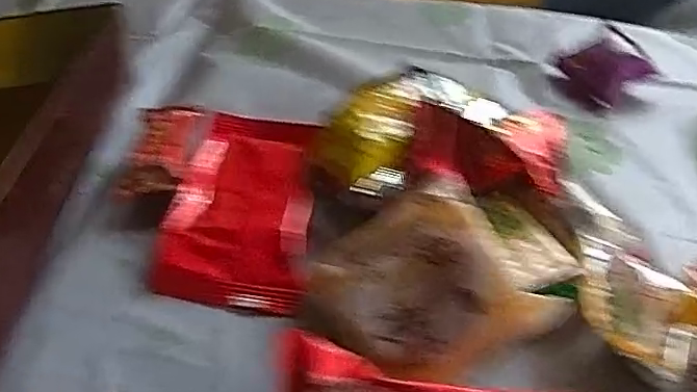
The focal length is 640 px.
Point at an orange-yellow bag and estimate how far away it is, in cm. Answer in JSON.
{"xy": [694, 329], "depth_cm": 21.2}
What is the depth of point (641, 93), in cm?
41.3
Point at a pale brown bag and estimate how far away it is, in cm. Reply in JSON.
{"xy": [421, 292], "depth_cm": 21.8}
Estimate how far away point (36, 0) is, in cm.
49.9
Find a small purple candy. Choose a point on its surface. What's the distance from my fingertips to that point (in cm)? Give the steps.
Where the fingertips would meet: at (421, 387), depth: about 12.9 cm
Small purple candy: at (600, 69), depth: about 39.8 cm
Forward = object depth - fingertip depth = 39.8 - 12.9 = 26.9 cm
Right of the fingertips: about 11.9 cm
Down from the fingertips: about -12.9 cm
Distance = sqrt(forward^2 + right^2 + down^2) = sqrt(26.9^2 + 11.9^2 + (-12.9)^2) = 32.1 cm
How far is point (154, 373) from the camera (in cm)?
21.4
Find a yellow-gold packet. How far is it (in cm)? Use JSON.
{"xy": [375, 126], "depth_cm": 28.9}
